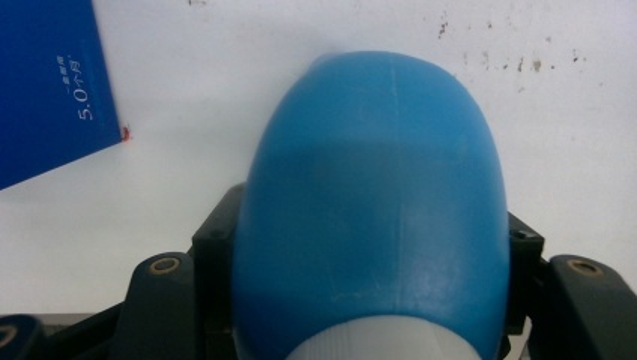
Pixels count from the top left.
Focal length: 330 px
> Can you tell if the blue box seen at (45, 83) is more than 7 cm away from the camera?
Yes.
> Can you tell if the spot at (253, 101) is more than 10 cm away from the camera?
Yes.
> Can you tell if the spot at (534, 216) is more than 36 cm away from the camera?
No.
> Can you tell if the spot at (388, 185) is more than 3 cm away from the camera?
Yes.
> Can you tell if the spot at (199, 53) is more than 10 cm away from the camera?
Yes.
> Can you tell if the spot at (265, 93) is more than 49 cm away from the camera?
No.
